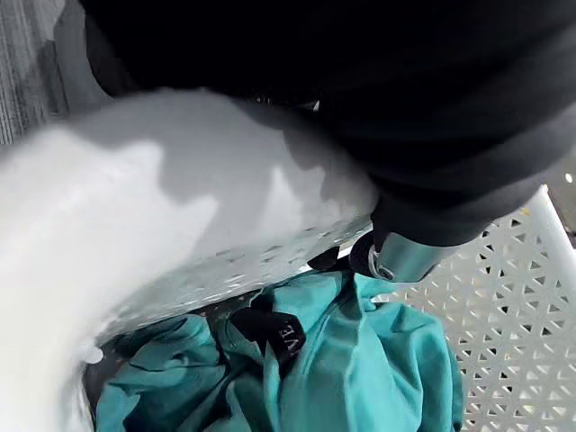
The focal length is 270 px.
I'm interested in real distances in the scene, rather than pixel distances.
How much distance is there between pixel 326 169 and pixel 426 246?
0.039m

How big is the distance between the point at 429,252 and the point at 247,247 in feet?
0.179

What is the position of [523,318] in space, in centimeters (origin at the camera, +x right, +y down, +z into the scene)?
(16.4, 6.6, 19.2)

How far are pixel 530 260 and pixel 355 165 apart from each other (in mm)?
195

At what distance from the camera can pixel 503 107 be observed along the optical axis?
0.047 meters

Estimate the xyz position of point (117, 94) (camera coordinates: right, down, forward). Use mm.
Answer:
(-64, -48, 98)

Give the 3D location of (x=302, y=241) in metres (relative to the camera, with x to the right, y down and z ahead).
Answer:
(0.002, 0.005, 0.079)

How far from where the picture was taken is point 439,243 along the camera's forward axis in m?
0.075

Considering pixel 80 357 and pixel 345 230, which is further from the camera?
pixel 345 230

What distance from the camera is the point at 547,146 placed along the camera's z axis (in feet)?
0.174

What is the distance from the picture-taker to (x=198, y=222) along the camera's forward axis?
0.053 m

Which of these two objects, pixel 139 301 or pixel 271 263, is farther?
pixel 271 263

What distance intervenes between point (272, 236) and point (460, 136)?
43 mm

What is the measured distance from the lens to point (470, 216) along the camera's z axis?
0.065 metres

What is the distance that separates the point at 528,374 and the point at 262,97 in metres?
0.258

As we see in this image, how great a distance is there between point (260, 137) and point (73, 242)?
3.8cm

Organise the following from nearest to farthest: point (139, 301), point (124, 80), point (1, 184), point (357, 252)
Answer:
1. point (1, 184)
2. point (139, 301)
3. point (124, 80)
4. point (357, 252)

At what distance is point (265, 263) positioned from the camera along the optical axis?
88mm

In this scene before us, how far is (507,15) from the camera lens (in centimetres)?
3.5

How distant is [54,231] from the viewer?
0.043 meters

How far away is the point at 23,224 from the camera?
0.133ft

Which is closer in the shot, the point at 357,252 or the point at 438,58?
the point at 438,58

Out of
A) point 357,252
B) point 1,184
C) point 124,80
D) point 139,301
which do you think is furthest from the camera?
point 357,252
